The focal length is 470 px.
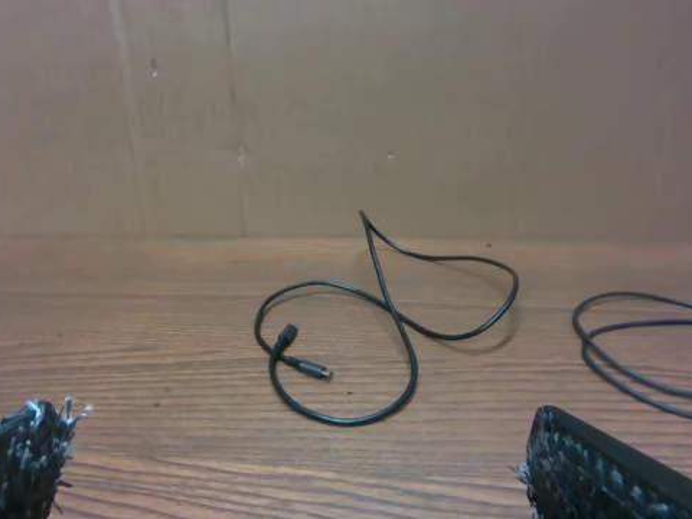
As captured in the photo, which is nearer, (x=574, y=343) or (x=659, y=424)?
(x=659, y=424)

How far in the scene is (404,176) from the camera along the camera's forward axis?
60.1cm

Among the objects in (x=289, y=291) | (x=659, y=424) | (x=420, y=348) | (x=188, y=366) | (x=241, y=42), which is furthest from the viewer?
(x=241, y=42)

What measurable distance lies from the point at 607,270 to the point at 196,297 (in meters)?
0.455

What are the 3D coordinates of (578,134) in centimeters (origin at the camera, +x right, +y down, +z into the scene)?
(27.1, -14.6, 57.1)

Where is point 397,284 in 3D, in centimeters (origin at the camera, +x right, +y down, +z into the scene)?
(5.5, 2.8, 52.1)

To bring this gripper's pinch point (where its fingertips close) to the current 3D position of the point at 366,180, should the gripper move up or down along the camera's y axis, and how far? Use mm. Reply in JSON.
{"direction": "up", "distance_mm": 135}

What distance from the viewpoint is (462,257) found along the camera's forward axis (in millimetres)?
576

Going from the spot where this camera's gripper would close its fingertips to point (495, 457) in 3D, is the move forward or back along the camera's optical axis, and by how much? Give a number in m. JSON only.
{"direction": "forward", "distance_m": 0.220}

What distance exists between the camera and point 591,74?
54.3cm

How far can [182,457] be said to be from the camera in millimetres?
308

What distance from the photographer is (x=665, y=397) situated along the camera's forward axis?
0.367m

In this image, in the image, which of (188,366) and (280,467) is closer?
(280,467)

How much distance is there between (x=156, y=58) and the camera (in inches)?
21.76

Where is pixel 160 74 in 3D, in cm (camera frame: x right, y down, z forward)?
(-23.1, -23.1, 56.1)

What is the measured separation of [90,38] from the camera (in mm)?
546

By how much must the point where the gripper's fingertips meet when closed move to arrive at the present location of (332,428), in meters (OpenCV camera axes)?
(-0.001, 0.087, 0.240)

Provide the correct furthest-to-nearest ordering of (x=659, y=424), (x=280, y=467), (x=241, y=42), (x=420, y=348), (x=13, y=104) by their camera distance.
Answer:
(x=13, y=104), (x=241, y=42), (x=420, y=348), (x=659, y=424), (x=280, y=467)

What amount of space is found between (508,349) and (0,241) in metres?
0.697

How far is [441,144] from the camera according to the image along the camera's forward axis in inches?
22.93

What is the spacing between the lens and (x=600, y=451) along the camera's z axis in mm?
79

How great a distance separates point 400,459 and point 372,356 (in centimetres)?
10.8

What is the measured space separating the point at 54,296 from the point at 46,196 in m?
0.212

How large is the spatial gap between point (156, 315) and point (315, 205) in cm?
25.4

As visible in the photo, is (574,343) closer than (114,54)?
Yes

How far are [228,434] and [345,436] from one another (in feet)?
0.272

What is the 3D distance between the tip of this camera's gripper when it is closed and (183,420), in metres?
0.282
